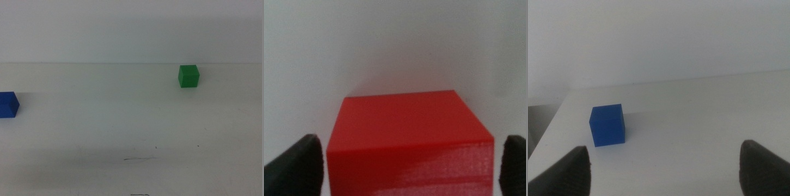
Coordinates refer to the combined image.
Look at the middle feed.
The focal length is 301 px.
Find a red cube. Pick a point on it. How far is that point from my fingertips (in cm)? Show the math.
Where the fingertips would meet: at (411, 158), depth ≈ 11.9 cm
Red cube: at (407, 136), depth ≈ 9.8 cm
Ahead = object depth − fingertip depth = 9.8 − 11.9 = -2.1 cm
Right of the fingertips ≈ -0.3 cm
Down from the fingertips ≈ -1.3 cm
Total distance = √(ahead² + right² + down²) = √((-2.1)² + (-0.3)² + (-1.3)²) = 2.5 cm
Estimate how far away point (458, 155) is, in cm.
9.3
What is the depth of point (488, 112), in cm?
14.7
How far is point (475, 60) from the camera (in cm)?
14.2
